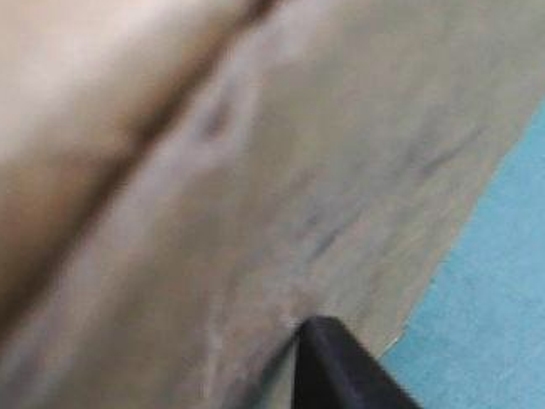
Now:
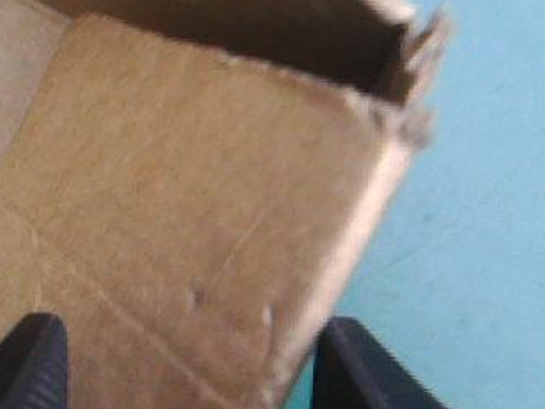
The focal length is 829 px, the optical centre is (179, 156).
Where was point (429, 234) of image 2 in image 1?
out of view
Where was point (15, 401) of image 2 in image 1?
on the gripper
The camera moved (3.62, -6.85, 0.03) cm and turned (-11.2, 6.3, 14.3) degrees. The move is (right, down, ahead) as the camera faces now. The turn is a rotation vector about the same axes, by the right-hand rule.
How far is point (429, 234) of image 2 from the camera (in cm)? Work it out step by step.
Same point in image 1: out of view, so can't triangulate
Depth ≈ 22.3 cm
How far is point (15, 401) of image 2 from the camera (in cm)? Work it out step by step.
Same point in image 1: it moves with the camera, so can't triangulate
Depth ≈ 9.2 cm
